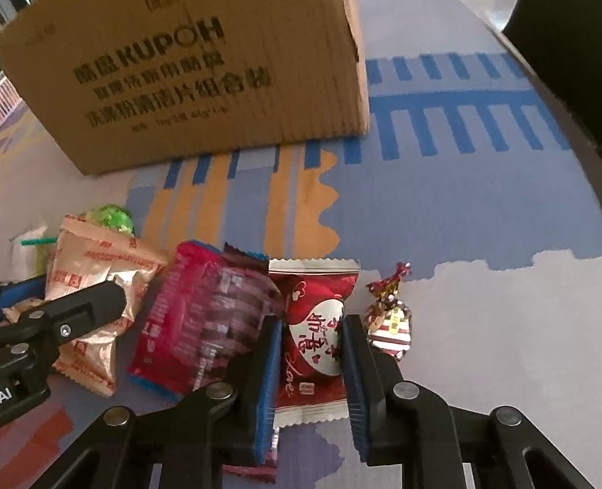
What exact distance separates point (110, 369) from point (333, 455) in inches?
4.17

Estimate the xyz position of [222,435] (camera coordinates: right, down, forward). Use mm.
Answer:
(-17, 42, 66)

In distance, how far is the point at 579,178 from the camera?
0.15 metres

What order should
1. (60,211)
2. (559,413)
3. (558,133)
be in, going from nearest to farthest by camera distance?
(559,413)
(558,133)
(60,211)

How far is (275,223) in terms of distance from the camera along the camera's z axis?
18.4 centimetres

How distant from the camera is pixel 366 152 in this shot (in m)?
0.20

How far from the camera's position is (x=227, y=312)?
5.45 inches

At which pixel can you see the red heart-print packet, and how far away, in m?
(315, 329), 0.113 m

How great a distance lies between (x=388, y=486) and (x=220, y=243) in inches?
5.75

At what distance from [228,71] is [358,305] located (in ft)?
0.44

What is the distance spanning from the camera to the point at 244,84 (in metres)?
0.17

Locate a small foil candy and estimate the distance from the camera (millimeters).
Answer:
[390,317], 129 millimeters

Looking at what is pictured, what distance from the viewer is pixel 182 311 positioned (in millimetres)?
149

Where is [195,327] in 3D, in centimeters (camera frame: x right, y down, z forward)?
(-4.7, 3.7, 14.5)

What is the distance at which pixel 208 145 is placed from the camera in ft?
0.70

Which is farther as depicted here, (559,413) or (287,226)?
(287,226)

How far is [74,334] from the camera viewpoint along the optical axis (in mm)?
112

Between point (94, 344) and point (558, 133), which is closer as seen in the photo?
point (94, 344)

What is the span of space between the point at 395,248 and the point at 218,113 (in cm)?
12.5
